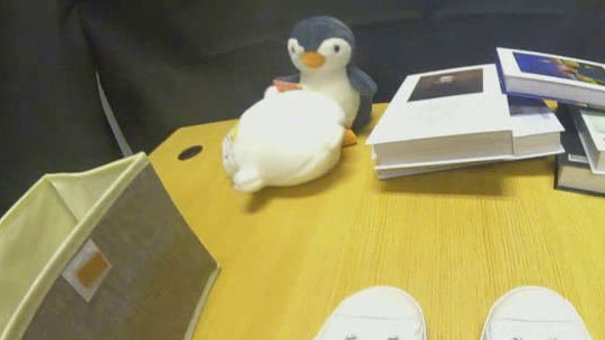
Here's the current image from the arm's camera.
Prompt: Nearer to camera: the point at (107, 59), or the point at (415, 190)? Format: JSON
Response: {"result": "point at (415, 190)"}

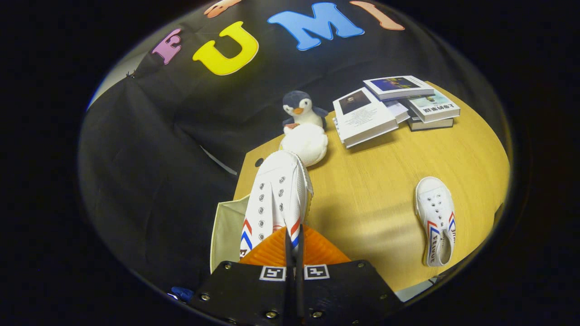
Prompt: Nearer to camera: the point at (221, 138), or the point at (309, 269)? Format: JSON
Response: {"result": "point at (309, 269)"}

